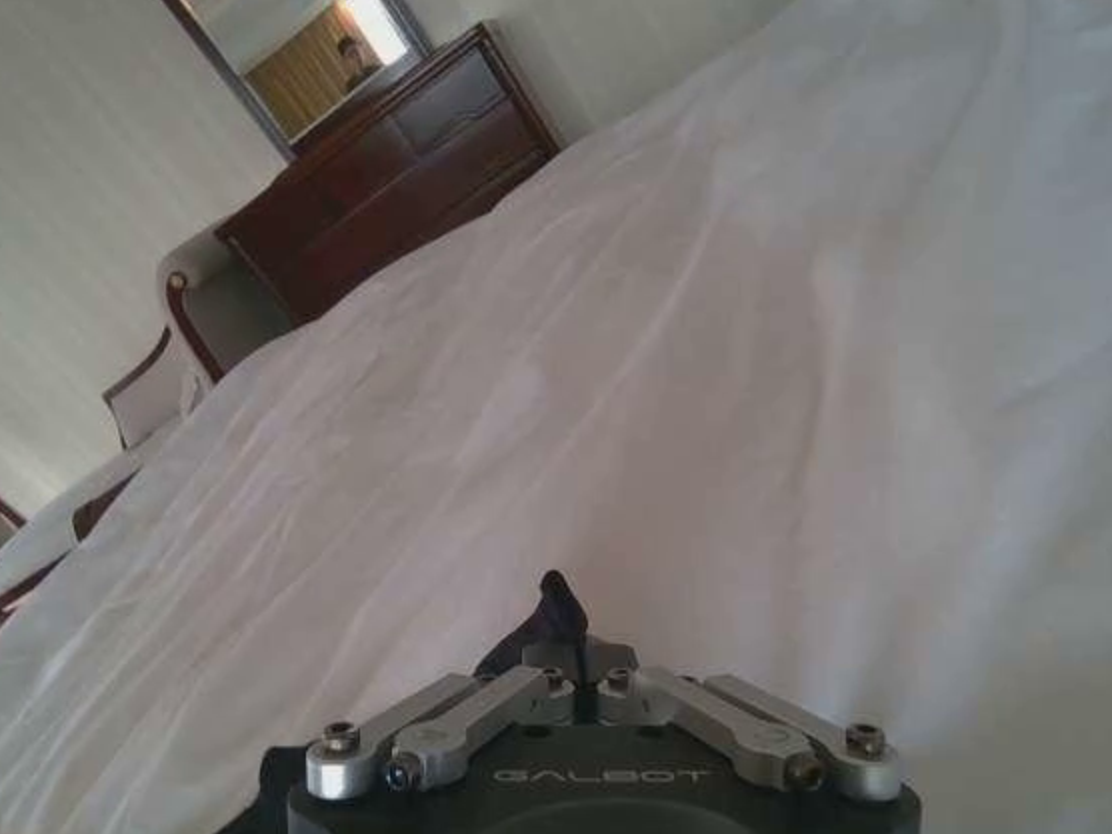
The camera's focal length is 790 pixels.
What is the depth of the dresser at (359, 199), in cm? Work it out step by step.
Physical span ~ 113.4 cm
Opposite edges: (254, 271), (520, 90)
Apparent span = sqrt((520 - 254)**2 + (271 - 90)**2) = 322 px
Distance from the camera = focal length * physical span / apparent span = 790 * 113.4 / 322 = 278.2 cm
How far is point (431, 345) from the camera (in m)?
0.73
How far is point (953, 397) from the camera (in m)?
0.27
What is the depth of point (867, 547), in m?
0.25
